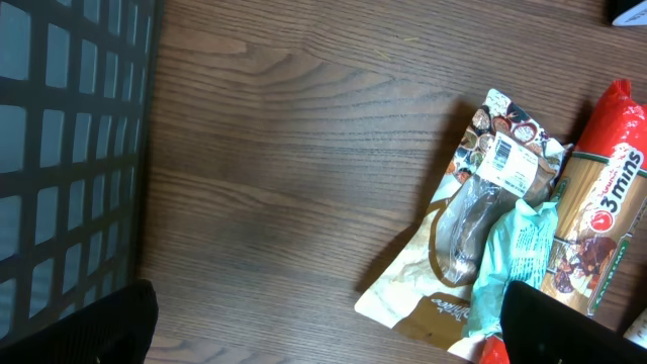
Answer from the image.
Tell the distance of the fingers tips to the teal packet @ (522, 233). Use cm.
About 23.1 centimeters
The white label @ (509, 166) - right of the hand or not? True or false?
True
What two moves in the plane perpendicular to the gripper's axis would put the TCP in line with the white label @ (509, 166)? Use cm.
15.1 centimeters right; 3.4 centimeters down
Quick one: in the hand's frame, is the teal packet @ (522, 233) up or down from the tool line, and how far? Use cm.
7.9 centimeters down
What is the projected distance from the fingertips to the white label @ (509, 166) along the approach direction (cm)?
About 17.7 centimeters
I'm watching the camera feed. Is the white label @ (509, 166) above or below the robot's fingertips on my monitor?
Above
